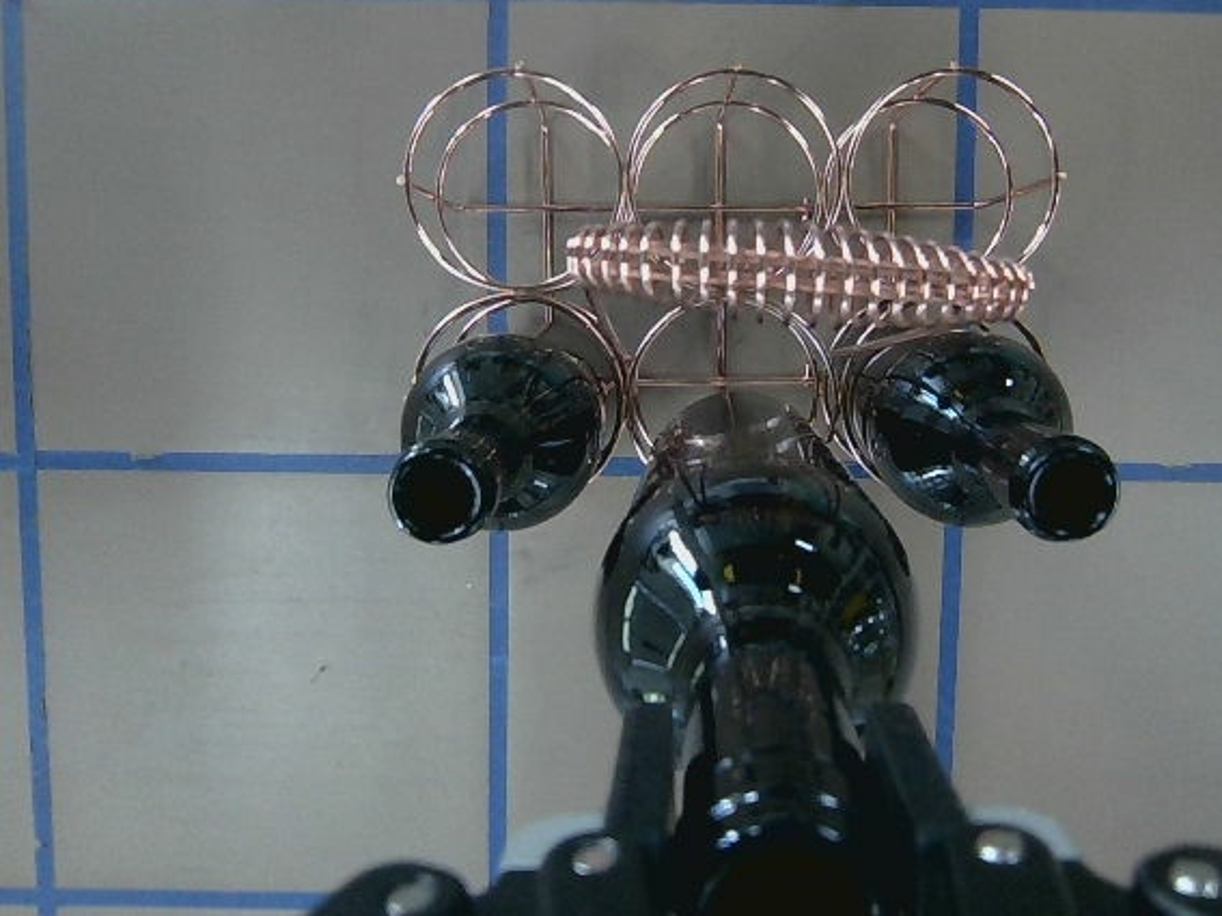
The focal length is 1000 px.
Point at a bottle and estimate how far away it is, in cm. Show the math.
Position in the image: (960, 419)
Edge pixels: (966, 523), (996, 334)
Size in the image = √((996 - 966)² + (523 - 334)²) = 191 px
True size ≈ 6.9 cm
Distance = focal length × true size / size in the image = 1000 × 6.9 / 191 = 36.1 cm
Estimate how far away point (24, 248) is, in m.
0.51
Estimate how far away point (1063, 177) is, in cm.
51.1
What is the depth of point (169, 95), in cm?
49.9
